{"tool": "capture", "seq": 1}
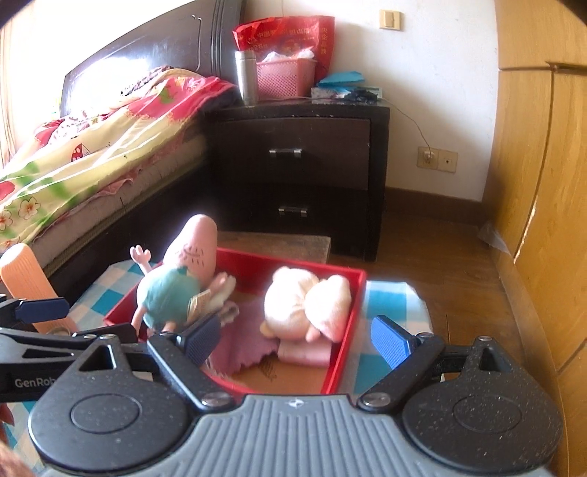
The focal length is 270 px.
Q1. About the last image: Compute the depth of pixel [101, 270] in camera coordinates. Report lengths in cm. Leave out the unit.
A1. 47.3

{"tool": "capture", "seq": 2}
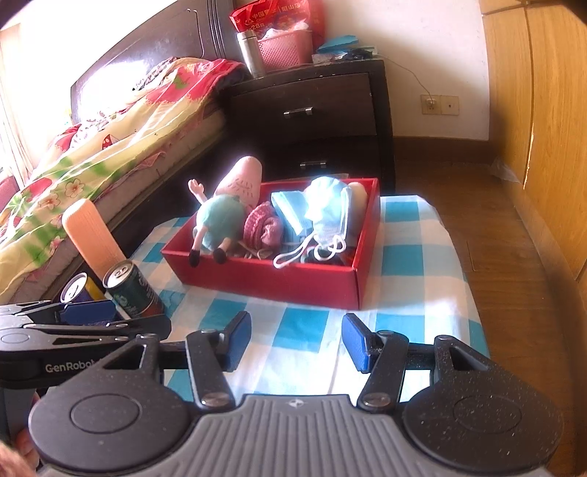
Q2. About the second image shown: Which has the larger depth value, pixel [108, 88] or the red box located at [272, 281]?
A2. pixel [108, 88]

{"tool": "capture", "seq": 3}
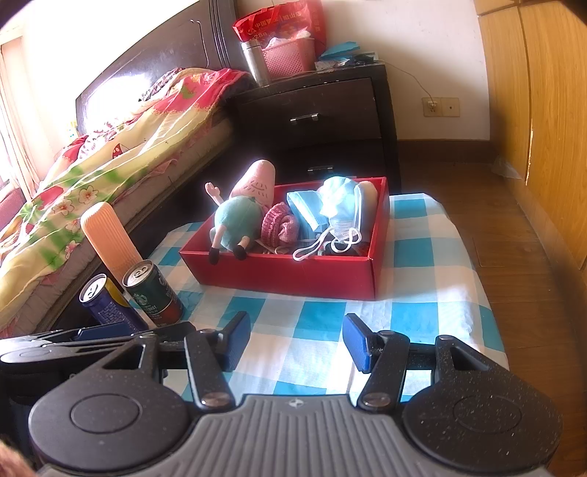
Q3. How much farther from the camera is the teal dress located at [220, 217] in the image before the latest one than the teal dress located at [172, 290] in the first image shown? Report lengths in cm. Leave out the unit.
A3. 7.4

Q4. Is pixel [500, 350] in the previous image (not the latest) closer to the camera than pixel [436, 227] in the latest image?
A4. No.

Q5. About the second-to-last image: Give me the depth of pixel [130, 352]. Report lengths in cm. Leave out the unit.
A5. 7.4

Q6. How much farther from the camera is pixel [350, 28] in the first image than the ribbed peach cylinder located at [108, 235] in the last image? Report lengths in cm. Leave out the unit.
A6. 42.4

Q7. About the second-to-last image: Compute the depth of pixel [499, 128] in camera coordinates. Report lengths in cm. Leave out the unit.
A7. 75.4

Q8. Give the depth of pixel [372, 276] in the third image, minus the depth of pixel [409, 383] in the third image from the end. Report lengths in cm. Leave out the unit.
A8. 22.3

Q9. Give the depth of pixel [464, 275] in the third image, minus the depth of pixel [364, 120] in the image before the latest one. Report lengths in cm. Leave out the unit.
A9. -41.6

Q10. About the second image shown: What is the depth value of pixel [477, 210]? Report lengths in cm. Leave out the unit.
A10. 75.9

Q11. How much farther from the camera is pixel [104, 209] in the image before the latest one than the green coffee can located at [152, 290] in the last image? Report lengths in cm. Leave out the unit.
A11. 15.8

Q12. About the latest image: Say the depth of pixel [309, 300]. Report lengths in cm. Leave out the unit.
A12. 34.1

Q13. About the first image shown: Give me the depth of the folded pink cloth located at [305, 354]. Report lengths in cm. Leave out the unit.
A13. 28.6

